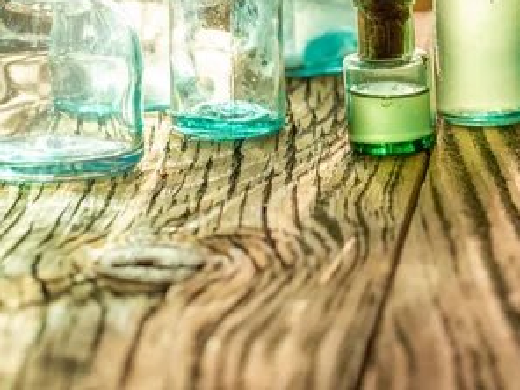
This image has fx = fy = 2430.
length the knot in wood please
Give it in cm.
Around 4.8 centimetres.
